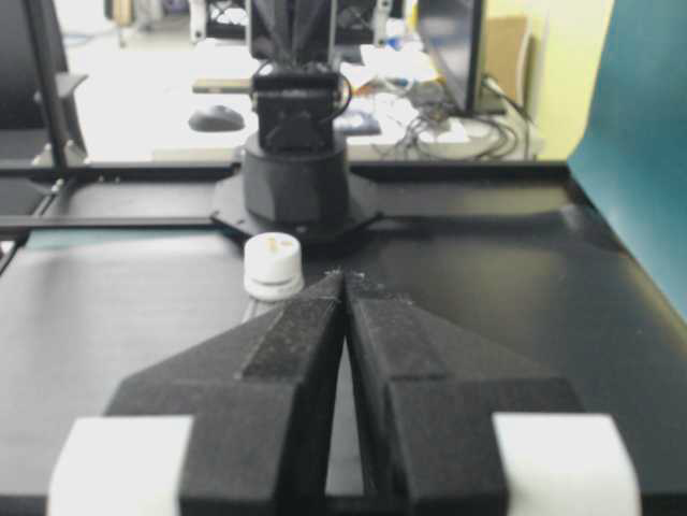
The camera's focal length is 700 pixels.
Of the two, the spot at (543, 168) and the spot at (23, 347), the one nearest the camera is the spot at (23, 347).
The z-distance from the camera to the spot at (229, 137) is 101 cm.
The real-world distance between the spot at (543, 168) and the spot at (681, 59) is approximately 27 cm.
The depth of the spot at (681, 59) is 59 cm.
